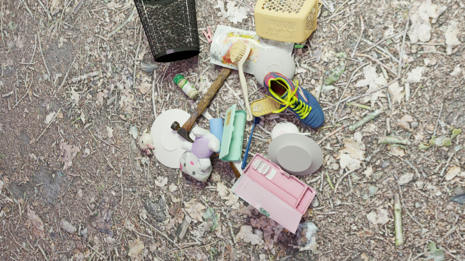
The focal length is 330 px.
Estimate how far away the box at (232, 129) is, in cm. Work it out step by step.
Edge pixels: (236, 104), (229, 161)
Actual size across the view ≈ 19.3 cm
Apparent size = √((236 − 229)² + (161 − 104)²) = 57 px
Distance = focal length × actual size / apparent size = 330 × 19.3 / 57 = 111.7 cm
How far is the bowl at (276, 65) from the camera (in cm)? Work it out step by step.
Edge pixels: (253, 67), (295, 67)
Actual size across the view ≈ 13.4 cm
Apparent size = 295 − 253 = 42 px
Distance = focal length × actual size / apparent size = 330 × 13.4 / 42 = 105.3 cm
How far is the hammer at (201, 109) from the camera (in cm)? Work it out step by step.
Edge pixels: (223, 67), (184, 139)
Actual size across the view ≈ 29.3 cm
Apparent size = √((223 − 184)² + (139 − 67)²) = 82 px
Distance = focal length × actual size / apparent size = 330 × 29.3 / 82 = 117.9 cm
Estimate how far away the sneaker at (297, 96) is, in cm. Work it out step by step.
Edge pixels: (264, 86), (322, 109)
Actual size across the view ≈ 18.9 cm
Apparent size = √((322 − 264)² + (109 − 86)²) = 62 px
Distance = focal length × actual size / apparent size = 330 × 18.9 / 62 = 100.6 cm
